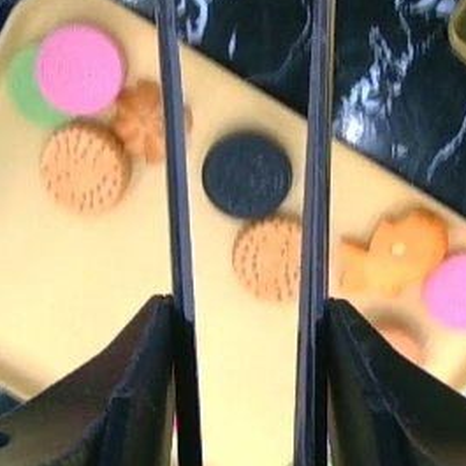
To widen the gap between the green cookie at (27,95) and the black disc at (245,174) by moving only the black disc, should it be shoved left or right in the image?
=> Right
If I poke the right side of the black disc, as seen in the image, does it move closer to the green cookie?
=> Yes
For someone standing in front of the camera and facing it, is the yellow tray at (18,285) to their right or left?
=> Right
